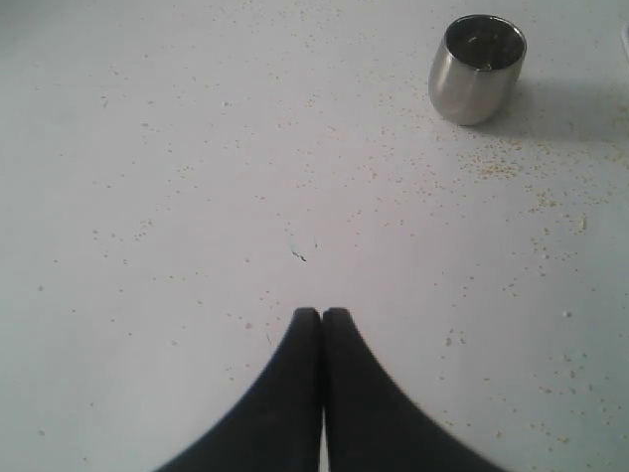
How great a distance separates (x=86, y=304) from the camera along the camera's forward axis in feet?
1.271

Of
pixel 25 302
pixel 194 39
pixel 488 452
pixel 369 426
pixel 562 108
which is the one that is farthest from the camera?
pixel 194 39

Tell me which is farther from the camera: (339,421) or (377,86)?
(377,86)

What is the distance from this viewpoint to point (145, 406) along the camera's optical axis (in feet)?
1.157

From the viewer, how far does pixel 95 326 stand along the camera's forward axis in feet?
1.245

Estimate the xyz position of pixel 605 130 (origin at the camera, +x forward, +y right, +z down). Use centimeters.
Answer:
(44.8, 26.6, -9.6)

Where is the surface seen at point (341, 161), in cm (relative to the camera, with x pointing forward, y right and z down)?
(44.3, 2.4, -6.8)

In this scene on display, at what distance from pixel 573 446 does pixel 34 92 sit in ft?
1.830

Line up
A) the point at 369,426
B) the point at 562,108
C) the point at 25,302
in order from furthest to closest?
the point at 562,108
the point at 25,302
the point at 369,426

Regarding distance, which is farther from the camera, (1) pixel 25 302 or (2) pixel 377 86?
(2) pixel 377 86

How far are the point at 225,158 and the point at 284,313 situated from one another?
15.9 cm

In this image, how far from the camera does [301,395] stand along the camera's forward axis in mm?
80

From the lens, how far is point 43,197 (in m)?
0.434

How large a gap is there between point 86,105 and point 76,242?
6.03 inches

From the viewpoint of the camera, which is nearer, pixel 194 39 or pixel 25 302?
pixel 25 302

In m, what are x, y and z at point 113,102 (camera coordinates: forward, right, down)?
(0.482, -0.199, -0.132)

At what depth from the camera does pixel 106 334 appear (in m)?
0.376

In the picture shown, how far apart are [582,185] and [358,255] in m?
0.205

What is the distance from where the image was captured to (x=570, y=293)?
38.0 centimetres

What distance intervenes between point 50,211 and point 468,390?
36.9cm

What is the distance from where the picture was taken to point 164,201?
0.428m

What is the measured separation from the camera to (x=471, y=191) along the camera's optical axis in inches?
16.70

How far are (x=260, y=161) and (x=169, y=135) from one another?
9.4 centimetres
